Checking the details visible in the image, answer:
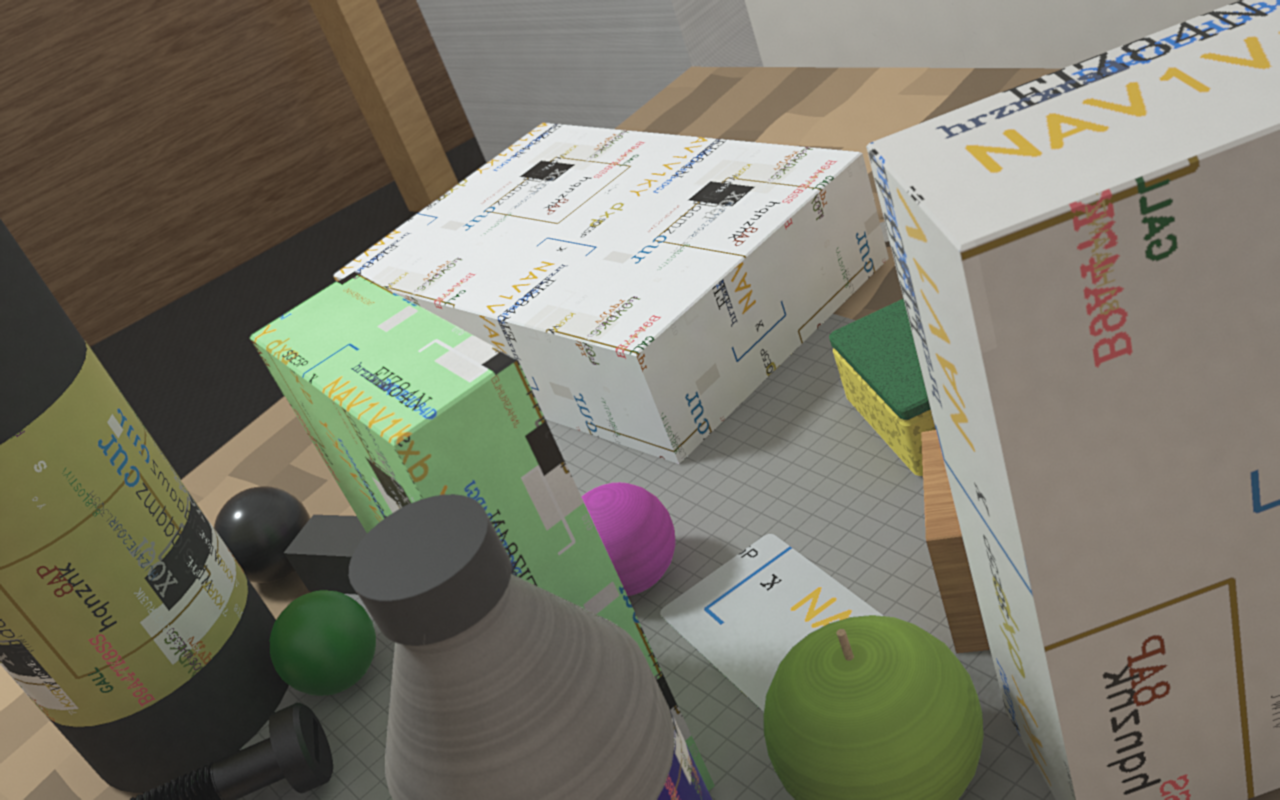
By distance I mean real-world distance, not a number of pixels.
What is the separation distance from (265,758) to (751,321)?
26.3cm

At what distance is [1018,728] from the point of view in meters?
0.385

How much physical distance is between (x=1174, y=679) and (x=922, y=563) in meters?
0.144

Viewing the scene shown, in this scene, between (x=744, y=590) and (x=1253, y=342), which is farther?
(x=744, y=590)

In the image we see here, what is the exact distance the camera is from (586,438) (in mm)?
585

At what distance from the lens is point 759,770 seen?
1.342ft

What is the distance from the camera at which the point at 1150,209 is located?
0.804ft

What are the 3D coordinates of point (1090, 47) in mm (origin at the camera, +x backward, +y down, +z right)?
(-808, -220, 282)

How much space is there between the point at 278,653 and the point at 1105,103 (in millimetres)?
352

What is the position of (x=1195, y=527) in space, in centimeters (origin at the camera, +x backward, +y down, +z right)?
(-29.1, 2.9, 12.5)

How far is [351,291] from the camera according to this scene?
37.5 cm

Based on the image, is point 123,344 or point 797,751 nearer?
point 797,751

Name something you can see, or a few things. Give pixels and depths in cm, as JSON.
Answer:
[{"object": "ball", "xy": [632, 532], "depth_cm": 46.7}]

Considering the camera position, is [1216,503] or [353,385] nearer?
[1216,503]

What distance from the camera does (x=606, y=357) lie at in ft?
1.745

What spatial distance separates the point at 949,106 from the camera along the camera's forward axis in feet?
2.415

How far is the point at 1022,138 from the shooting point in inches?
10.52

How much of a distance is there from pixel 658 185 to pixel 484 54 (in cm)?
167.1
